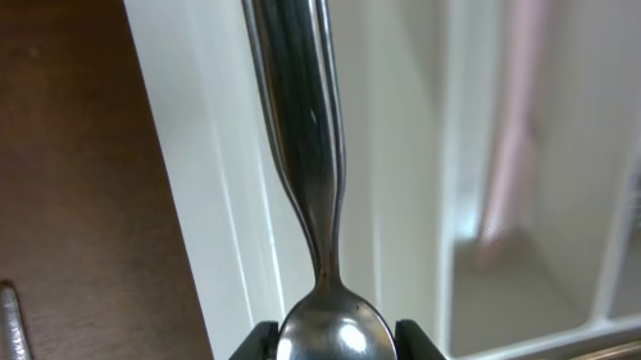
Say the depth of the point at 596,24.
181 millimetres.
The point at 159,127 is how far from the camera?
170 millimetres.
Tell me the distance from the camera to the point at 21,124.
163 millimetres.
Find the distance between the point at 159,127 and the point at 362,3.
94 millimetres.
does the point at 504,238 sit closer to the lens than the point at 362,3 does
Answer yes or no.
No.
The point at 335,188: less than 200 millimetres from camera? Answer yes or no.
Yes.
